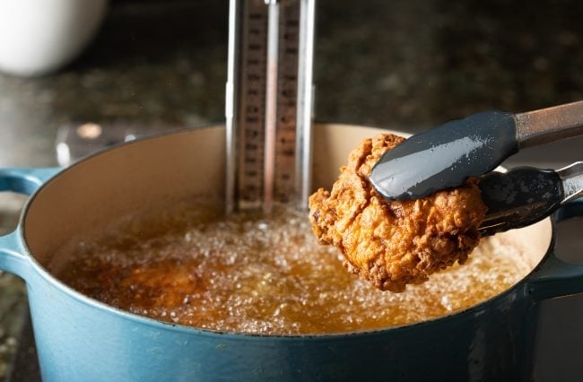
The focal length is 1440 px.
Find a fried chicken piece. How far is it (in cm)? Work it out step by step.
Position in the image: (394, 223)
Edges: (309, 200), (476, 243)
Span in the image = sqrt((476 - 309)**2 + (243 - 200)**2) = 172 px
True span ~ 8.6 cm
Depth = focal length * true span / span in the image = 1440 * 8.6 / 172 = 72.0 cm
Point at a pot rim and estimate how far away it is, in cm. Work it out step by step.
Position in the image: (219, 333)
Edges: (21, 238), (524, 283)
Span in the image = sqrt((524 - 21)**2 + (283 - 238)**2) = 505 px
True span ~ 24.1 cm
Depth = focal length * true span / span in the image = 1440 * 24.1 / 505 = 68.7 cm
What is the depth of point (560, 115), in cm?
69.3
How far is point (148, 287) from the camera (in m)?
0.850
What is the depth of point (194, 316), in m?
0.808
